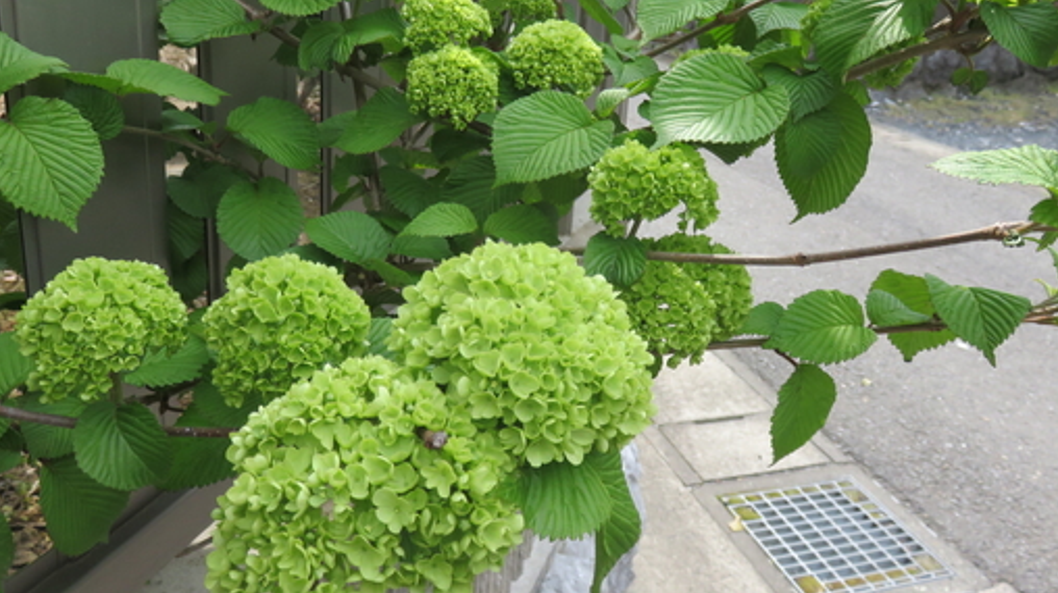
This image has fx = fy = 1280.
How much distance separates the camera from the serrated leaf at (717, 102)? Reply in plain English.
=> It's 64.0 cm away.
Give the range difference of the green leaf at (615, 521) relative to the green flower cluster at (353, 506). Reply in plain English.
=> Around 11.5 cm deeper.
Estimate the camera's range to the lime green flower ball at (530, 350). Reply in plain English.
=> 45.4 cm, roughly.
